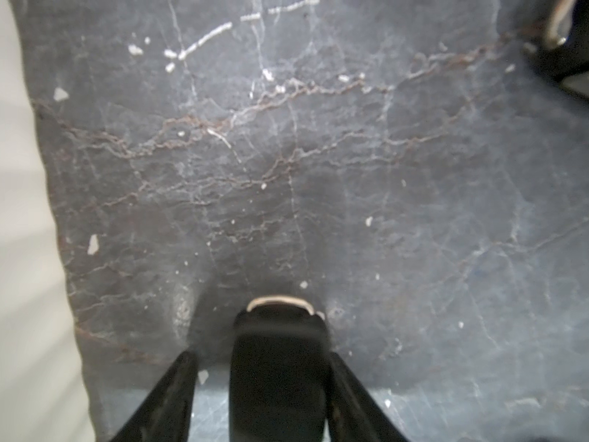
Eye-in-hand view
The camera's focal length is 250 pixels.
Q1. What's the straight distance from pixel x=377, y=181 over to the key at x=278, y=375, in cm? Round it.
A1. Around 7 cm

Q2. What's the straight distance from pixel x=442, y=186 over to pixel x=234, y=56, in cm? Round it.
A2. Around 8 cm

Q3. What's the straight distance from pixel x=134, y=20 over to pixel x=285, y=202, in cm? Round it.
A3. Around 7 cm

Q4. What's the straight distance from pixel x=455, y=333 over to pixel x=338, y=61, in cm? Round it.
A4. Around 10 cm

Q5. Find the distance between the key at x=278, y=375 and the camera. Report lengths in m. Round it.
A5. Around 0.08 m

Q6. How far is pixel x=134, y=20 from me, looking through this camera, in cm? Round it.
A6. Around 7 cm

